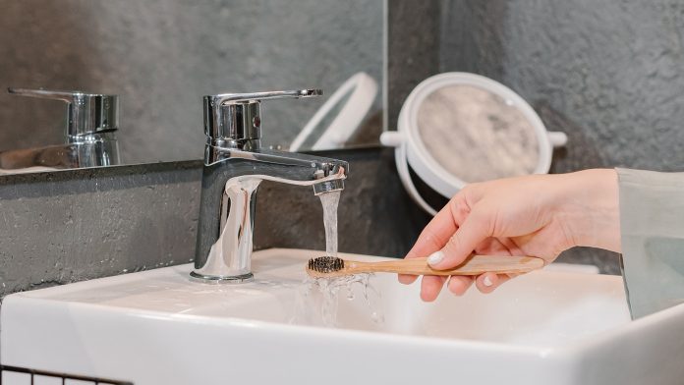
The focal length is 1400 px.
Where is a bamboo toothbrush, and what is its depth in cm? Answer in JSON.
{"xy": [423, 265], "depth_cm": 110.5}
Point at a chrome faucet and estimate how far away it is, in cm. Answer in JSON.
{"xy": [244, 180], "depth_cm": 114.0}
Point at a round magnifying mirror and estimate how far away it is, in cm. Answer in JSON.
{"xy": [469, 134], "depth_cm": 144.2}
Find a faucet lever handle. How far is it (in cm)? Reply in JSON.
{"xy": [242, 114], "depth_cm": 113.0}
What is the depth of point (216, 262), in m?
1.149
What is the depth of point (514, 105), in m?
1.462
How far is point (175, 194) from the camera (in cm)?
120.7
